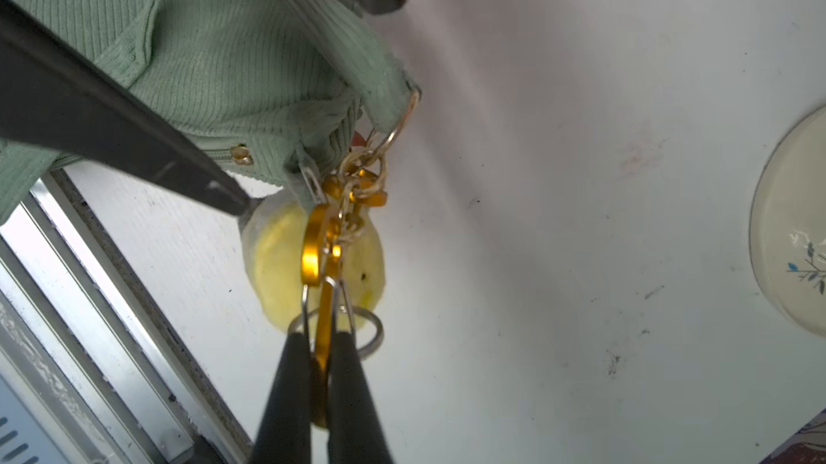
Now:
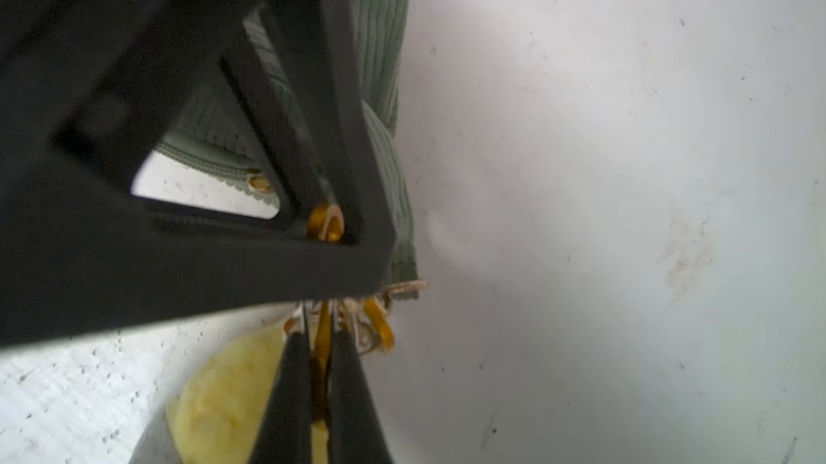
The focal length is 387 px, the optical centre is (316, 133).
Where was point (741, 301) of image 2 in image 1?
[666, 197]
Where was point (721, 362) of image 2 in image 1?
[634, 225]
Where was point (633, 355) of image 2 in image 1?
[579, 198]
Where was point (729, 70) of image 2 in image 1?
[736, 45]
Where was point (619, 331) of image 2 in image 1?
[575, 181]
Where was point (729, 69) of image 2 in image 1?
[737, 43]
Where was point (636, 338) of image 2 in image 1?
[585, 189]
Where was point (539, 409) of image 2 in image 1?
[508, 201]
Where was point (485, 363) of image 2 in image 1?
[486, 165]
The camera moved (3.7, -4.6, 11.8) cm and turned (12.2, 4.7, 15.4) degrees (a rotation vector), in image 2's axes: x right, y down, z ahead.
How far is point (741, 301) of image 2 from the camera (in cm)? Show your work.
In image 1: (666, 197)
Lens distortion: small, but non-square pixels can throw off triangulation
Estimated depth ≈ 21.9 cm
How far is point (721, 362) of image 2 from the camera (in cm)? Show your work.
In image 1: (634, 225)
Lens distortion: small, but non-square pixels can throw off triangulation
Estimated depth ≈ 20.9 cm
